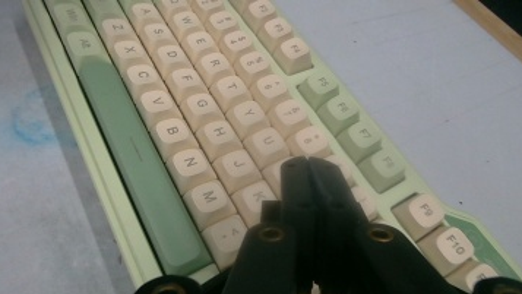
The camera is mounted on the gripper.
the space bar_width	1.7 centimetres
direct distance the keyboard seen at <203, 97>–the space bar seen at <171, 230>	7.0 centimetres
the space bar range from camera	12.5 centimetres
